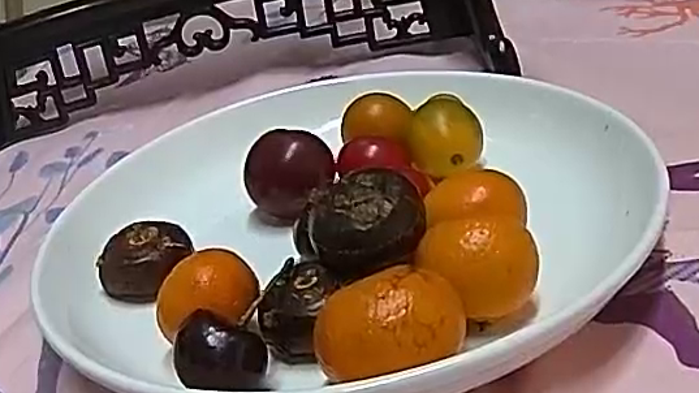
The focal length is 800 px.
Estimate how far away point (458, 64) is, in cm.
52.3
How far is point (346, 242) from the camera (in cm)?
26.3
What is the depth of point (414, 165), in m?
0.36
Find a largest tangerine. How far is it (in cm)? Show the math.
Position in the image: (392, 320)
Endpoints: (316, 344), (459, 300)
Apparent span = √((459 - 316)² + (344 - 300)²) = 150 px
Actual span ≈ 4.4 cm
Depth = focal length · actual span / apparent span = 800 · 4.4 / 150 = 23.5 cm
